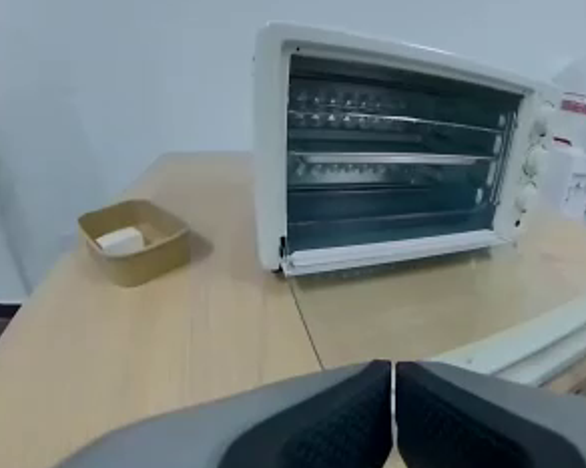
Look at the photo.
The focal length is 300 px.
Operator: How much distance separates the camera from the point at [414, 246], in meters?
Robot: 0.37 m
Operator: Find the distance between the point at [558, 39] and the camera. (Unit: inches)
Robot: 40 in
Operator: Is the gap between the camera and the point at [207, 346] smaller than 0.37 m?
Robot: yes
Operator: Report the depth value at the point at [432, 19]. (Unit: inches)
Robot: 38 in
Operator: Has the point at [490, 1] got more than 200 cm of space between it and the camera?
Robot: no
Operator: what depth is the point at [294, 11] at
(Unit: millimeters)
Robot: 942 mm
